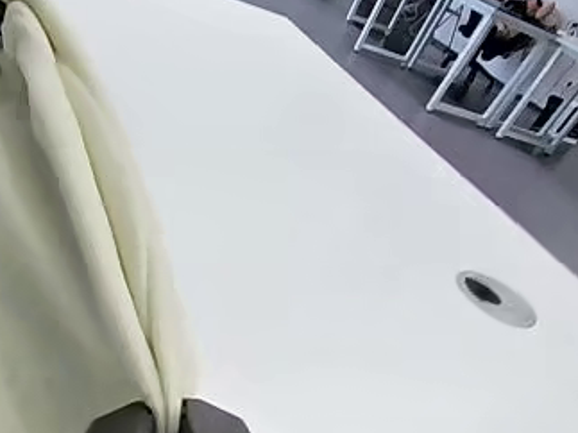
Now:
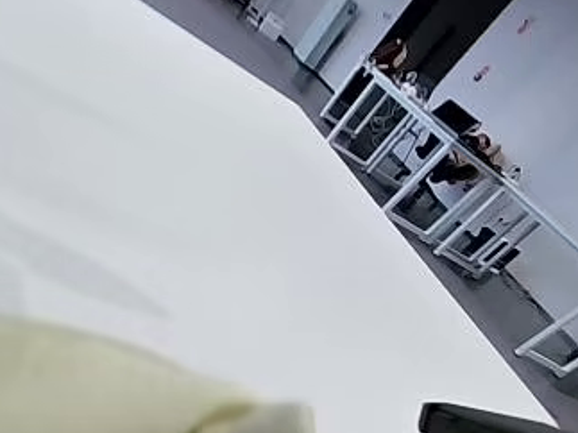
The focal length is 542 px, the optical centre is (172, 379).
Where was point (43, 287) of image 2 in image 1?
hidden
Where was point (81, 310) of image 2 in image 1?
hidden
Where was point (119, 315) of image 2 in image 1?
hidden
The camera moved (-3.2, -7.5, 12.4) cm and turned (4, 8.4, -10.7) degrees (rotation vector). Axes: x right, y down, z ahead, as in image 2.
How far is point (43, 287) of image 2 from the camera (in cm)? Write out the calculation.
Same point in image 1: hidden, so can't triangulate
Estimated depth ~ 18.7 cm
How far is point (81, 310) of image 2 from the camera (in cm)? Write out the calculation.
Same point in image 1: hidden, so can't triangulate
Estimated depth ~ 19.0 cm
